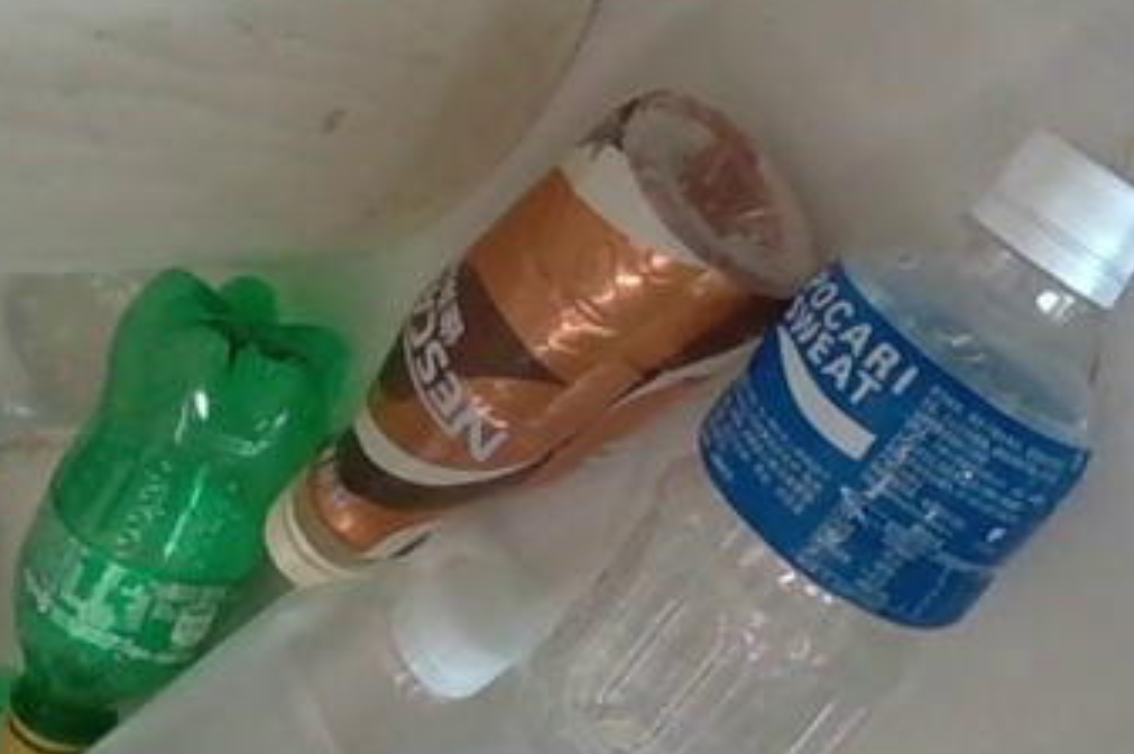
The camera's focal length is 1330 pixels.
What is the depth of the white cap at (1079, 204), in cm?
22.5
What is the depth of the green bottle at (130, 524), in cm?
35.3
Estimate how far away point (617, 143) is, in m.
0.257
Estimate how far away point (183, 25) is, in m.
0.229
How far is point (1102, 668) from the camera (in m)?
0.272
